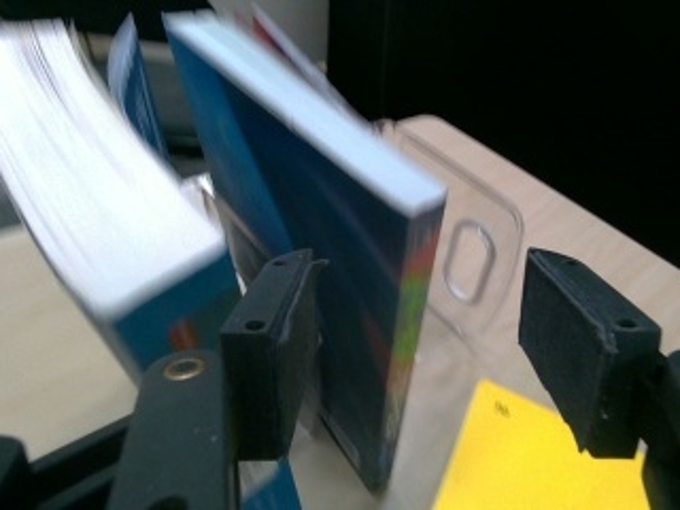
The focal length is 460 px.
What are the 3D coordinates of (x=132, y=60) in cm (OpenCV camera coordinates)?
(-8.7, -8.2, 20.2)

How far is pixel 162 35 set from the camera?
93.4cm

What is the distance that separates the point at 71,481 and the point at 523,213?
0.556 metres

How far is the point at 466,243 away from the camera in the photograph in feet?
1.163

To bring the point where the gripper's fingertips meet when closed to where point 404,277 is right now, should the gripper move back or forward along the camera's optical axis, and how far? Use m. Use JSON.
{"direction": "forward", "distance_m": 0.040}

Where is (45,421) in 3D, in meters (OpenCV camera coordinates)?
(-0.193, 0.110, 0.319)

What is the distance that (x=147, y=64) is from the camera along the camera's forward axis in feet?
4.117

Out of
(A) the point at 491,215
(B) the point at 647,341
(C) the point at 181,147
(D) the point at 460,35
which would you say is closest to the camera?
(B) the point at 647,341

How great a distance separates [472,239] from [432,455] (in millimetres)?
161

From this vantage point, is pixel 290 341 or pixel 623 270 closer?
pixel 290 341

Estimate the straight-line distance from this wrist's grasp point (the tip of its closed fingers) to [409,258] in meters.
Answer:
0.035

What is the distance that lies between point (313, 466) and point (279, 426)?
0.264 meters

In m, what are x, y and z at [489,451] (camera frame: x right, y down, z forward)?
(0.090, 0.118, 0.269)

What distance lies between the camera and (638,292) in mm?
468

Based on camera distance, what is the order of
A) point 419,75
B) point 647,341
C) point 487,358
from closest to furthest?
point 647,341 → point 487,358 → point 419,75

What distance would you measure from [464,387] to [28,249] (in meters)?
0.395

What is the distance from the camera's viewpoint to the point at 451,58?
1.290 metres

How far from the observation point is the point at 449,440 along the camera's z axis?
1.087 ft

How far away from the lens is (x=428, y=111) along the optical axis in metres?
1.449

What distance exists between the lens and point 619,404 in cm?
6.2

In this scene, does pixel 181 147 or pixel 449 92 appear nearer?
pixel 181 147

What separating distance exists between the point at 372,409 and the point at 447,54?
1290 mm

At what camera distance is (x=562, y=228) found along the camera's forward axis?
53.5 centimetres

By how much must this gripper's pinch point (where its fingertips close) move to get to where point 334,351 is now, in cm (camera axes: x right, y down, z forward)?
(-2.1, 4.2, 12.4)

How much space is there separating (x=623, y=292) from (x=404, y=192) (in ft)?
1.428

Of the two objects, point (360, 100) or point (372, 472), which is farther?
point (360, 100)

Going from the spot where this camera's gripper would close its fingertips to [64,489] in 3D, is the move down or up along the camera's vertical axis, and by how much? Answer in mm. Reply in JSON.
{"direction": "down", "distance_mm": 24}
